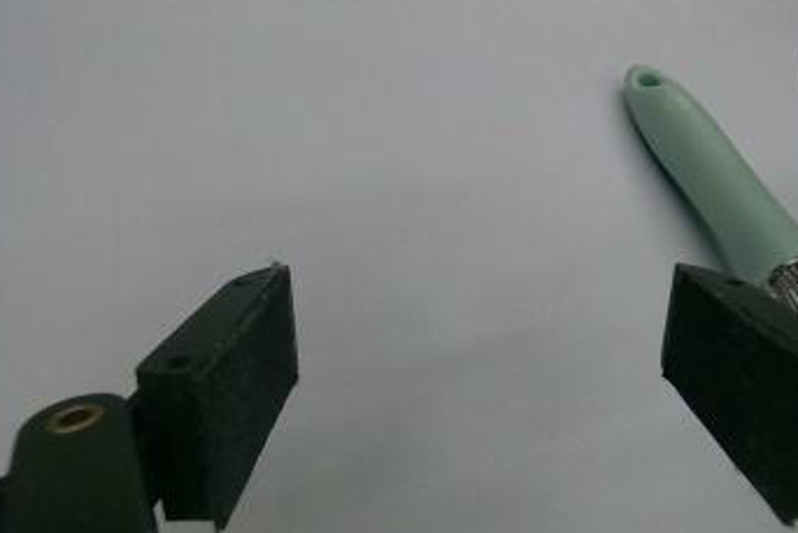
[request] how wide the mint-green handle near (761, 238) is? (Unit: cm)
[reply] 2.3
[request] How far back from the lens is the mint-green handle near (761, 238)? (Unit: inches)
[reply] 6.5
